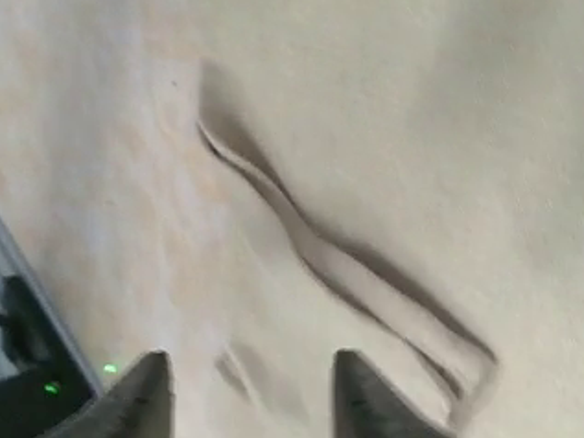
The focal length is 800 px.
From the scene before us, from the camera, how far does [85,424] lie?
4.09 inches

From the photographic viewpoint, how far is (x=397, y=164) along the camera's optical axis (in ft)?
0.79

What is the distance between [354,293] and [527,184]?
82 millimetres

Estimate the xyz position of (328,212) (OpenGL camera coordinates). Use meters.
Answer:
(0.012, 0.002, -0.270)

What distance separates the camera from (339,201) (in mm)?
264

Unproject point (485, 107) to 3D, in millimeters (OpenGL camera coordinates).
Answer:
(50, 29, -210)

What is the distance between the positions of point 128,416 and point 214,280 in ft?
0.77

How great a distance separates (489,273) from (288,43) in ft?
0.34

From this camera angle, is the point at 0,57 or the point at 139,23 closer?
the point at 139,23

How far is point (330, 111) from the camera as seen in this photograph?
25.8 centimetres

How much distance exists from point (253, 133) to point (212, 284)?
0.08m

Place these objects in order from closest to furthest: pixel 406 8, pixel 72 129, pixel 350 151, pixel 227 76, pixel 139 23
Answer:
pixel 406 8 → pixel 350 151 → pixel 227 76 → pixel 139 23 → pixel 72 129

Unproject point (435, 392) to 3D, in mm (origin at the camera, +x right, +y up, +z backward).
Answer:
(41, -50, -230)

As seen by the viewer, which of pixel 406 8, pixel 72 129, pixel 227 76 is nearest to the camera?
pixel 406 8

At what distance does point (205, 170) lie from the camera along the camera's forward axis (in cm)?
32.8

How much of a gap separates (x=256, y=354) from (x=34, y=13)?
0.23 m

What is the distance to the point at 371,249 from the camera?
25.7 cm

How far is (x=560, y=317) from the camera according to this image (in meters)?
0.20

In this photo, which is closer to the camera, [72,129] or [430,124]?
[430,124]

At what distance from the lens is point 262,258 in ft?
1.01

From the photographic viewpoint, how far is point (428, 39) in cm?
22.1

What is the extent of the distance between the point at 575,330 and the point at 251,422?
0.575 ft

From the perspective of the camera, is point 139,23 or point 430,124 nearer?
point 430,124
